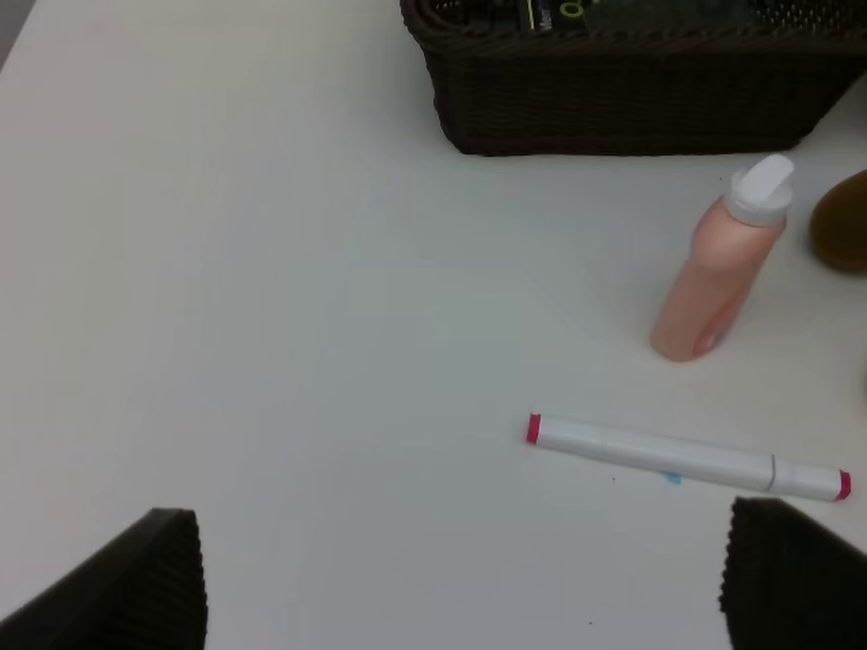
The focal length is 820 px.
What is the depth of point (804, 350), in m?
0.47
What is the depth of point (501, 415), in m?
0.44
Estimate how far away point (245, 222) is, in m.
0.52
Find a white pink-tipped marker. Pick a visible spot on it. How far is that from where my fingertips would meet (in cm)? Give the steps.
Where the fingertips would meet: pixel (463, 530), depth ≈ 12.4 cm
White pink-tipped marker: pixel (684, 459), depth ≈ 41.6 cm
Forward = object depth - fingertip depth = 41.6 - 12.4 = 29.2 cm
Right of the fingertips ≈ 12.0 cm
Down from the fingertips ≈ 3.5 cm
Distance = √(forward² + right² + down²) = √(29.2² + 12.0² + 3.5²) = 31.8 cm
